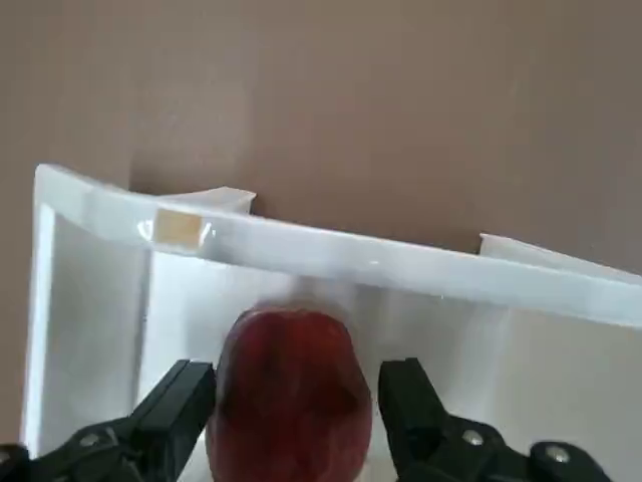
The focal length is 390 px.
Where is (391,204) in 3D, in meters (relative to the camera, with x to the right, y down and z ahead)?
(0.035, -0.021, 0.201)

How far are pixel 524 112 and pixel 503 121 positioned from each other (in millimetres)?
12

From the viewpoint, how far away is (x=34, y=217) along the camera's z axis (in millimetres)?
187

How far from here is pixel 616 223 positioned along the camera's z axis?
213 mm

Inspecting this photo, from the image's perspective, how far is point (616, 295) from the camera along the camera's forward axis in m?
0.098

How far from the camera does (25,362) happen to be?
0.652 ft

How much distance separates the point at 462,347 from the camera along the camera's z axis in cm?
21.8

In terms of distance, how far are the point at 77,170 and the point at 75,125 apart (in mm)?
21

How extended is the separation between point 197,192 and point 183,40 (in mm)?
71

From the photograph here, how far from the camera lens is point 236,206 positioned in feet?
0.528

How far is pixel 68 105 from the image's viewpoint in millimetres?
181

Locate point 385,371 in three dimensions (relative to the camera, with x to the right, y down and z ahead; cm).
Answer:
(2.0, 4.1, 12.6)

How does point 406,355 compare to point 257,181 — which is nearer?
point 257,181

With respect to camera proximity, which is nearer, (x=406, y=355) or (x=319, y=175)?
(x=319, y=175)

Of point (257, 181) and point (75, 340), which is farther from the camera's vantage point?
point (257, 181)

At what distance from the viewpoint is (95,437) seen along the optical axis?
92 millimetres

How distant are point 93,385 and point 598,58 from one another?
11.59 inches

